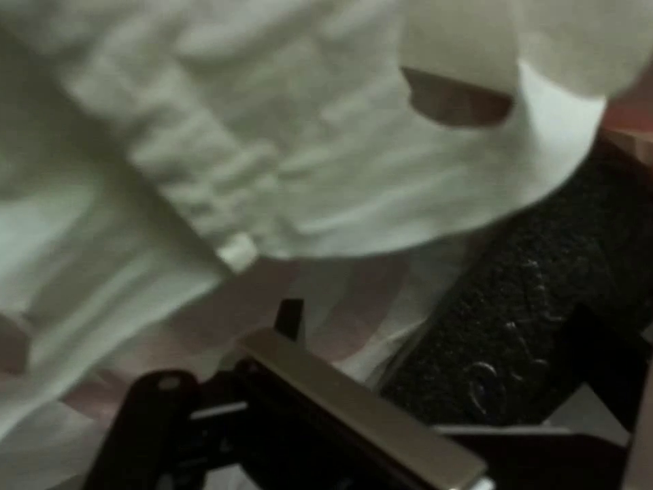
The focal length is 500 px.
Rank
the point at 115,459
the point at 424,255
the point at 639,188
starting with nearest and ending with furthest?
the point at 115,459, the point at 639,188, the point at 424,255

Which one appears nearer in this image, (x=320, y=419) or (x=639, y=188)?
(x=320, y=419)

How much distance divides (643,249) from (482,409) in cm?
6.8

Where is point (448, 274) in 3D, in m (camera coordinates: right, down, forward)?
(0.039, 0.010, 0.159)

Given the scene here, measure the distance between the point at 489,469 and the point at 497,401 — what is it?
91 mm

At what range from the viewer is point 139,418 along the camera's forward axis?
0.305 feet

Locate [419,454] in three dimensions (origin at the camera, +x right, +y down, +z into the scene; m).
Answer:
(0.015, 0.033, 0.077)

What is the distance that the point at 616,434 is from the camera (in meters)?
0.152

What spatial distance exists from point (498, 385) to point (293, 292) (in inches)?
3.31

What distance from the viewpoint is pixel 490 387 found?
0.157 meters

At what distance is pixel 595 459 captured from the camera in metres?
0.086

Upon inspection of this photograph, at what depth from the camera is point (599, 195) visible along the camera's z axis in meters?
0.136

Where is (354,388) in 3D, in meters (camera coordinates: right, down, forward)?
(0.005, 0.028, 0.096)

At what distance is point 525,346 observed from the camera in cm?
15.2

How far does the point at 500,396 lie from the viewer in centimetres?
15.7

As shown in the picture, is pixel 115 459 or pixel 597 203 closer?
pixel 115 459

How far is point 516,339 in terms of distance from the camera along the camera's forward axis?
152mm

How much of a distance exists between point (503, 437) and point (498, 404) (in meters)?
0.071

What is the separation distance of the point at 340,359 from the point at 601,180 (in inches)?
4.07

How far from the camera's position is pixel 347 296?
180mm

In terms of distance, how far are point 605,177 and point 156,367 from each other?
6.96 inches

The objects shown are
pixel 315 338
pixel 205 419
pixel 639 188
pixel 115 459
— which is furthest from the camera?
pixel 315 338

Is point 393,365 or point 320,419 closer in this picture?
point 320,419
